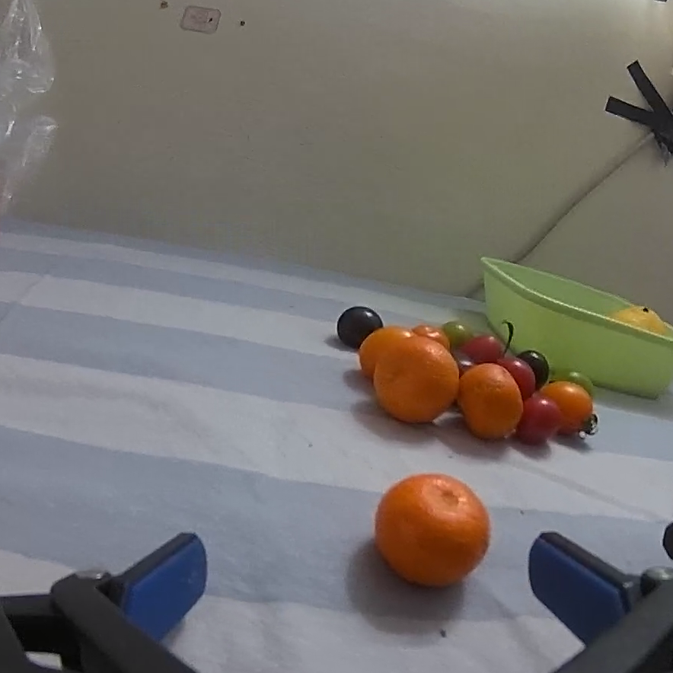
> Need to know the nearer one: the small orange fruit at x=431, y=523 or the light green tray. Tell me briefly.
It's the small orange fruit.
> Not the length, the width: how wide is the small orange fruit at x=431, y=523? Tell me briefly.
The small orange fruit at x=431, y=523: about 36 millimetres.
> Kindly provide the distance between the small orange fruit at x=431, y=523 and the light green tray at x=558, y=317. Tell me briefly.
My estimate is 245 millimetres.
